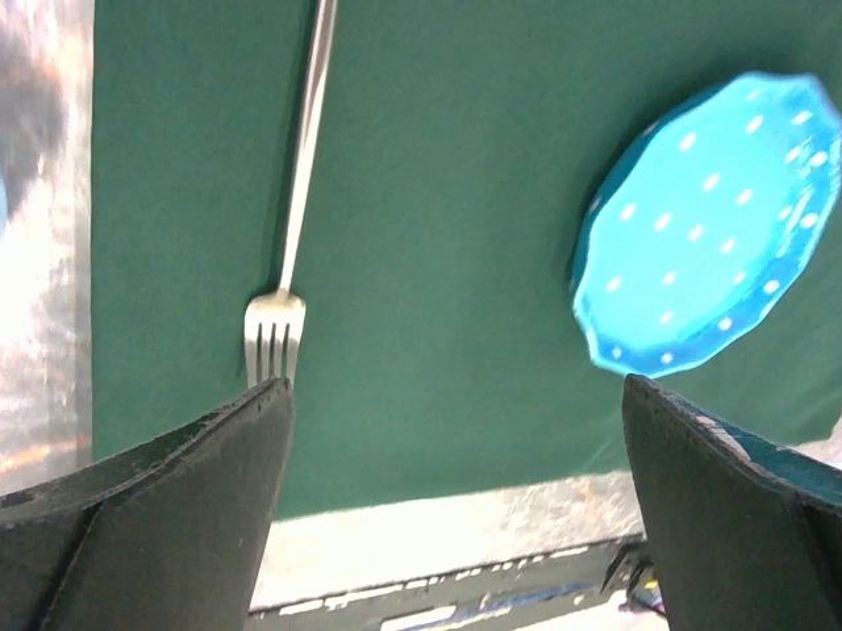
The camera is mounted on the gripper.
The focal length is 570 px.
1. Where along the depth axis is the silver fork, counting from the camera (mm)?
263 mm
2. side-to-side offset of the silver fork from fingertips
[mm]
left by 85 mm
